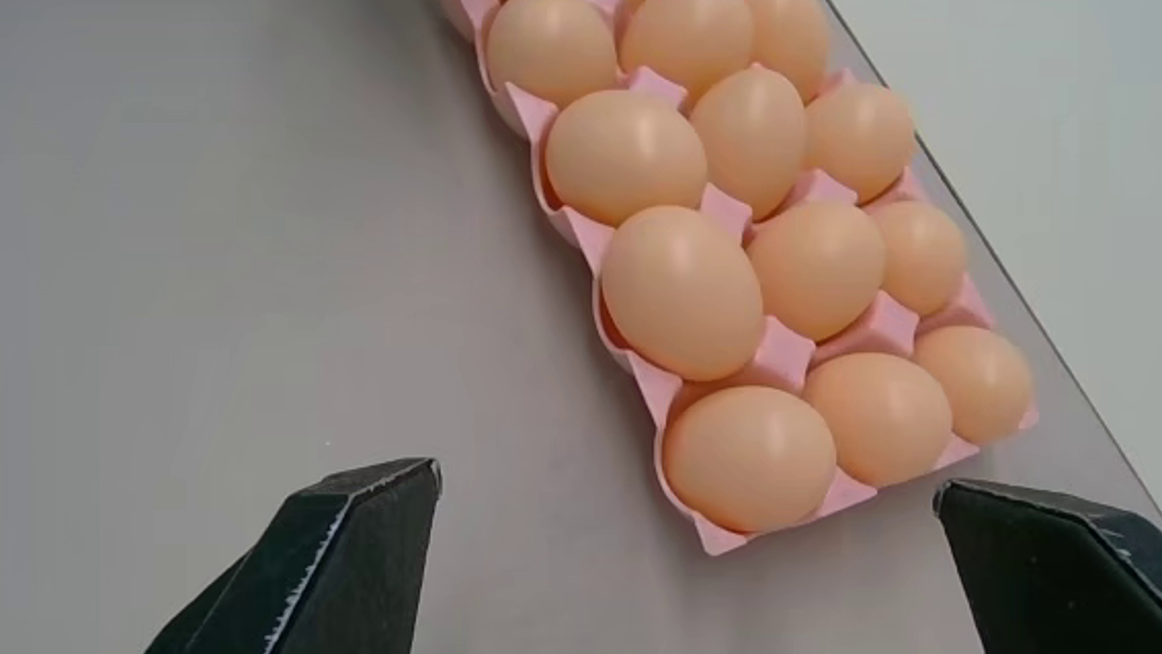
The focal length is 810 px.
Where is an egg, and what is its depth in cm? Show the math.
Location: (749, 454)
Opposite edges: (662, 459), (835, 459)
Apparent size = 835 − 662 = 173 px
Real size ≈ 4.4 cm
Depth = focal length × real size / apparent size = 810 × 4.4 / 173 = 20.6 cm
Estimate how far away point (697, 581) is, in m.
0.227
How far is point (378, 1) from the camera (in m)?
0.278
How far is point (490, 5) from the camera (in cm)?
24.7
